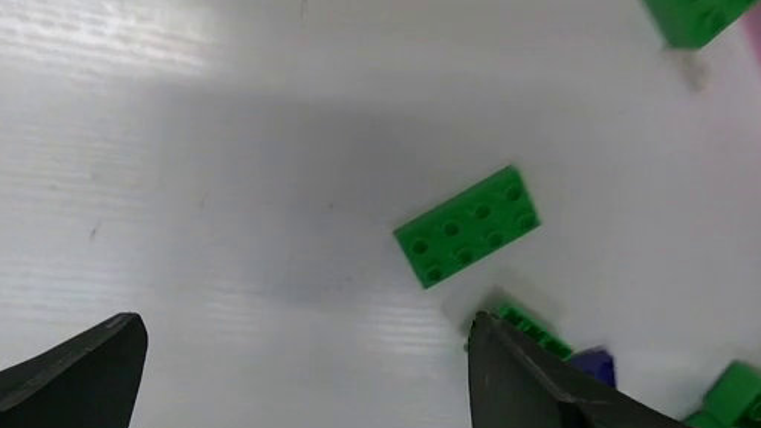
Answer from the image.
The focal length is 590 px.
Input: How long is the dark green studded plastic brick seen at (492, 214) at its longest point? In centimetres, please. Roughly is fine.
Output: about 6cm
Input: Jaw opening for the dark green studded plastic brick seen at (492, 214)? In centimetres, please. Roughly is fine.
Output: about 3cm
